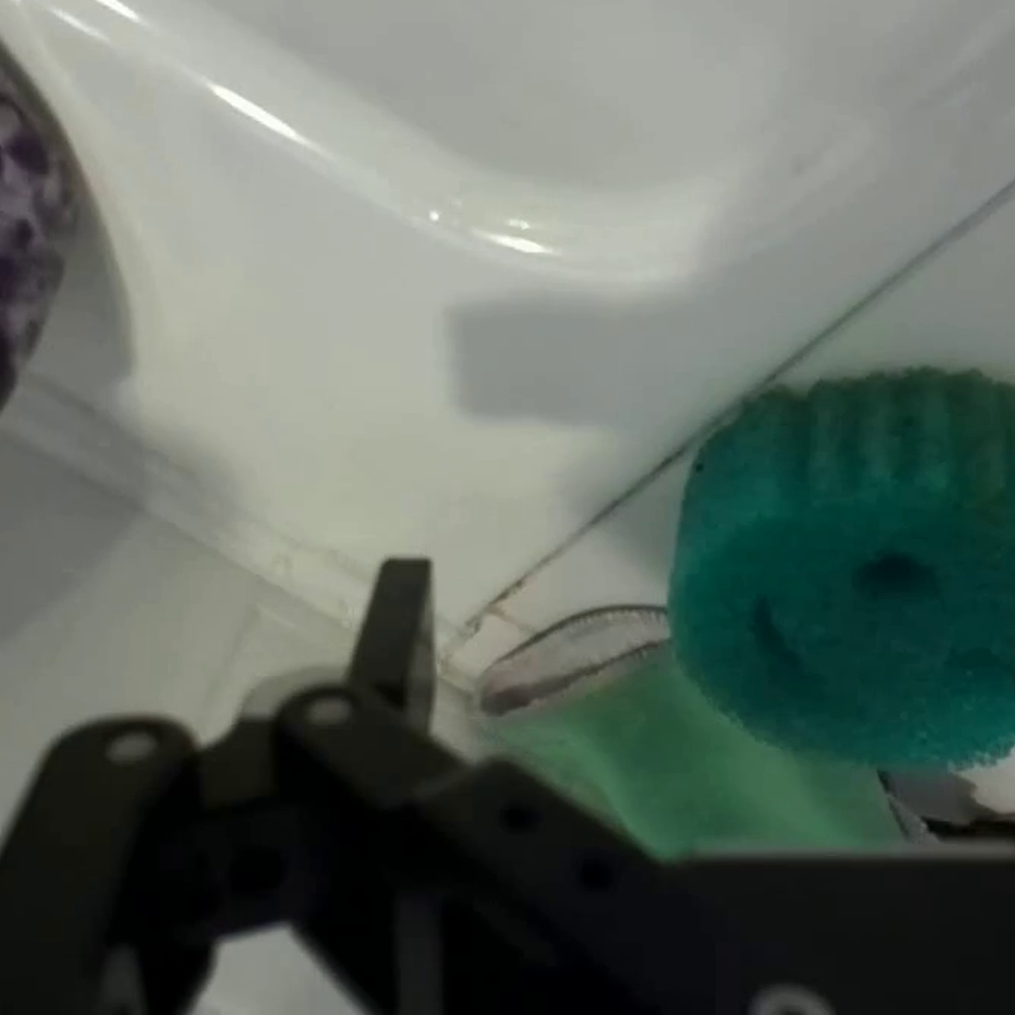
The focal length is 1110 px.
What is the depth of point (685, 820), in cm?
30.7
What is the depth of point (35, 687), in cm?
26.6
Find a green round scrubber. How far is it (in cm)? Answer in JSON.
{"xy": [894, 487], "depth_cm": 21.0}
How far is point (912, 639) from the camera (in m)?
0.230
